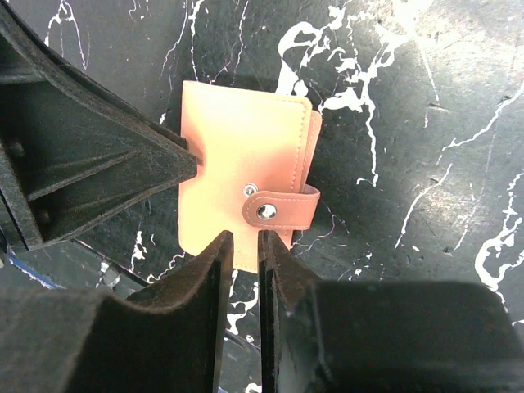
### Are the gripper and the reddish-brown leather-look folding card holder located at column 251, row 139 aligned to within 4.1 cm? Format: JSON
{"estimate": true}

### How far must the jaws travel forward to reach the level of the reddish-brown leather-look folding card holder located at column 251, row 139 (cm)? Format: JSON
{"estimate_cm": 4.6}

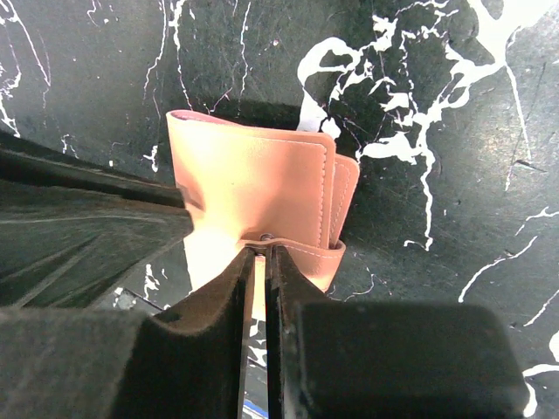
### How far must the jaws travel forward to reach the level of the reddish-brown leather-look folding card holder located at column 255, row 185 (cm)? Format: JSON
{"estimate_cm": 1.3}

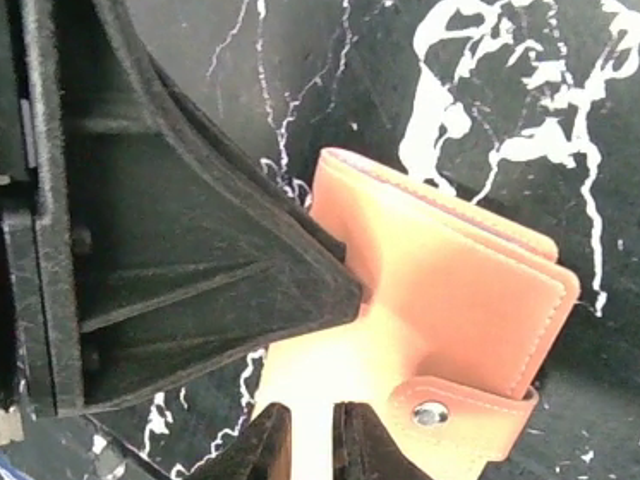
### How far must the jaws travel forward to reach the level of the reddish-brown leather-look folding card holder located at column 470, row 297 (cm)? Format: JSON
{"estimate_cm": 3.8}

